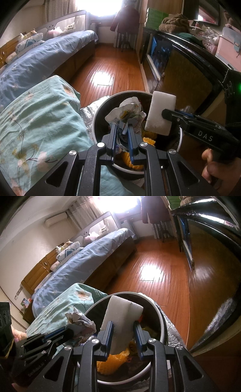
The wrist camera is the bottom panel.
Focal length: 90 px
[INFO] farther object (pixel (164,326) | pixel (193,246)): pixel (193,246)
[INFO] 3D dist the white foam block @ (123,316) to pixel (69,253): 75.1 inches
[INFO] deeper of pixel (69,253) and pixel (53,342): pixel (69,253)
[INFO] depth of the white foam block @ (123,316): 4.4 inches
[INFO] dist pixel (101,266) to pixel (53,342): 37.6 inches
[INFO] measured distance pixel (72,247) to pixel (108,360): 77.0 inches
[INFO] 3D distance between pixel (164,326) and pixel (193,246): 13.2 inches
